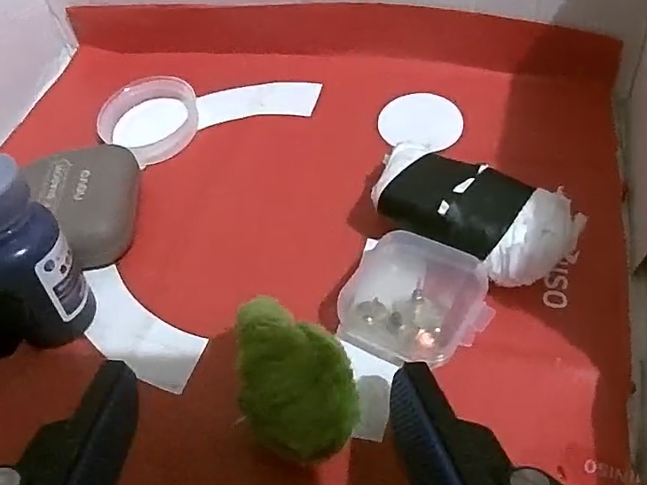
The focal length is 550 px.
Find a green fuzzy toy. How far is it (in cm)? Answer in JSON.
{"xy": [296, 398], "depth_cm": 10.7}
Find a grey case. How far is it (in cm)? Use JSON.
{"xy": [89, 191], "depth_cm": 17.7}
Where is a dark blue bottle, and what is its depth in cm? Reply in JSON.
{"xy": [20, 246], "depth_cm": 13.4}
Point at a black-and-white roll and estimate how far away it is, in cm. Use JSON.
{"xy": [518, 226], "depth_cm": 13.7}
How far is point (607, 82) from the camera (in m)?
0.179
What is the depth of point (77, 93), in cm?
24.8
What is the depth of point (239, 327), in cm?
11.3
